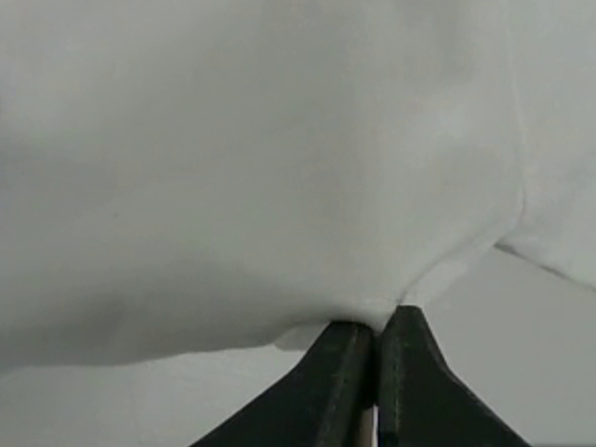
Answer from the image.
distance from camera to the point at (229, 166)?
Roughly 21.3 cm from the viewpoint.
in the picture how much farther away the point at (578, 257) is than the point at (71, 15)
Depth difference is 6.8 cm.
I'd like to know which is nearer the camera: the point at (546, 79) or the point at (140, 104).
the point at (140, 104)
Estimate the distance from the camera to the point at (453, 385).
Estimated at 10.0 cm.
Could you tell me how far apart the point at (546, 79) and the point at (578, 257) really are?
Close to 6.7 cm.
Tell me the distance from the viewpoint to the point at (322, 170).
I'd estimate 21.0 cm.
